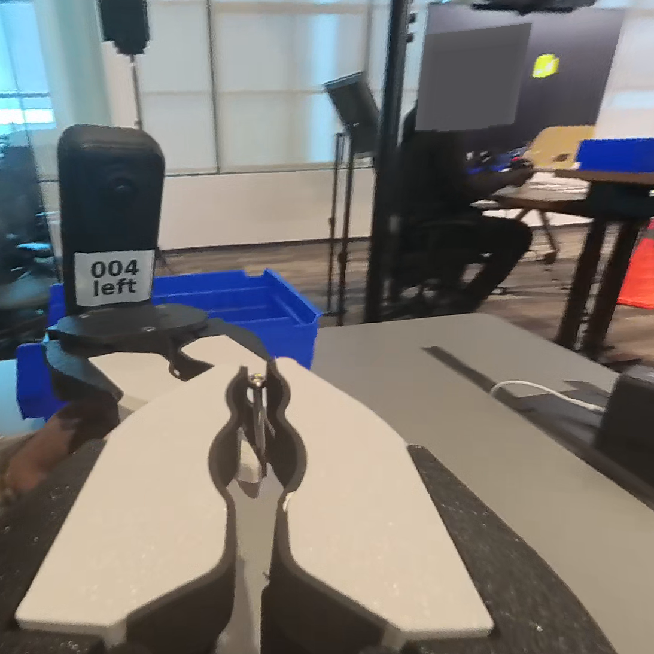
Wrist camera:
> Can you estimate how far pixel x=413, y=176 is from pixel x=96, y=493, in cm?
249.2
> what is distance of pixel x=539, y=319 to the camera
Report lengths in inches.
126.3
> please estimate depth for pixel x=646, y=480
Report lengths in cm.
42.3
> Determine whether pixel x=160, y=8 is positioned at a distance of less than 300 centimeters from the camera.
No.
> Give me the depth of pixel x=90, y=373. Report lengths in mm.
169
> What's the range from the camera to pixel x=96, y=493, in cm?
7.4
